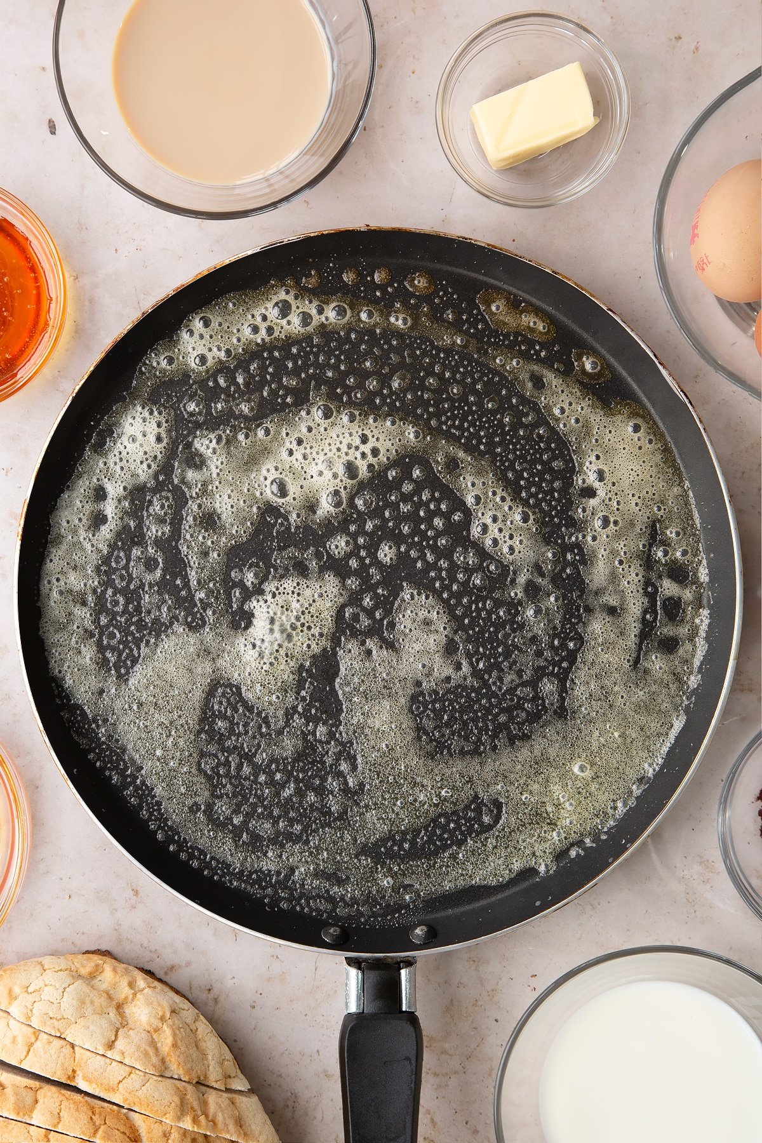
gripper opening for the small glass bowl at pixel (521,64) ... 6.7 cm
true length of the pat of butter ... 4.0 cm
